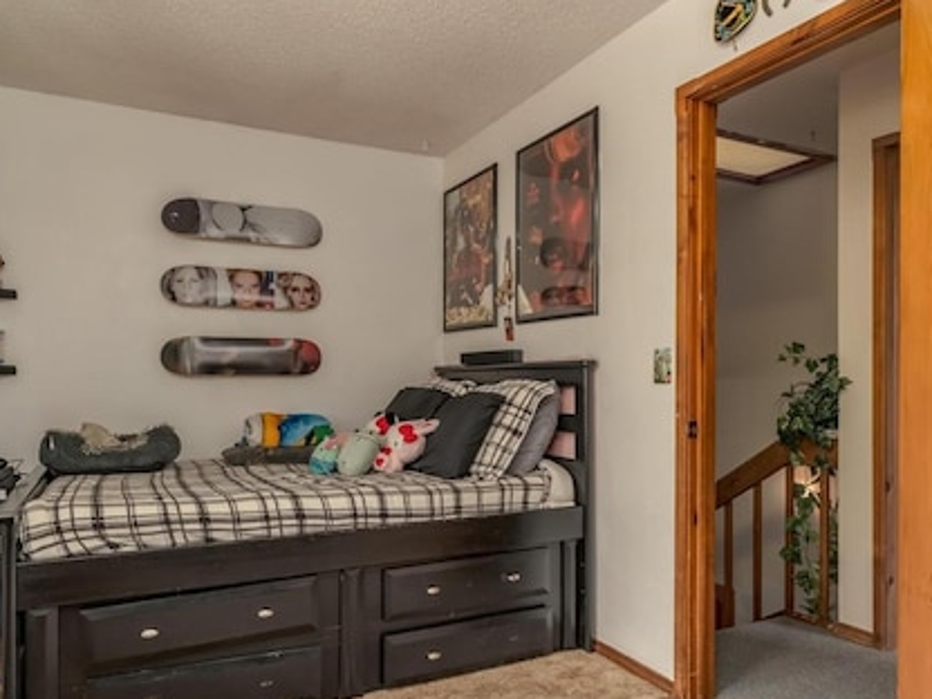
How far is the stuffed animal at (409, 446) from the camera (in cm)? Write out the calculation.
Edge pixels: (372, 469), (438, 420)
True size ≈ 35.2 cm
Apparent size = √((438 − 372)² + (469 − 420)²) = 82 px
Focal length ≈ 700 px
Distance = focal length × true size ÷ apparent size = 700 × 35.2 ÷ 82 = 300.5 cm
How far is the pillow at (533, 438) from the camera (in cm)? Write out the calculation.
Edge pixels: (557, 390), (514, 476)
True size ≈ 40.2 cm
Apparent size = √((557 − 514)² + (476 − 390)²) = 96 px
Distance = focal length × true size ÷ apparent size = 700 × 40.2 ÷ 96 = 293.1 cm
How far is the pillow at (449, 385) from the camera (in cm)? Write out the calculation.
Edge pixels: (427, 382), (474, 390)
True size ≈ 23.7 cm
Apparent size = √((474 − 427)² + (390 − 382)²) = 48 px
Distance = focal length × true size ÷ apparent size = 700 × 23.7 ÷ 48 = 345.6 cm
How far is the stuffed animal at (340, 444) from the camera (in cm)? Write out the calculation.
Edge pixels: (308, 464), (393, 422)
True size ≈ 40.5 cm
Apparent size = √((393 − 308)² + (464 − 422)²) = 95 px
Distance = focal length × true size ÷ apparent size = 700 × 40.5 ÷ 95 = 298.4 cm
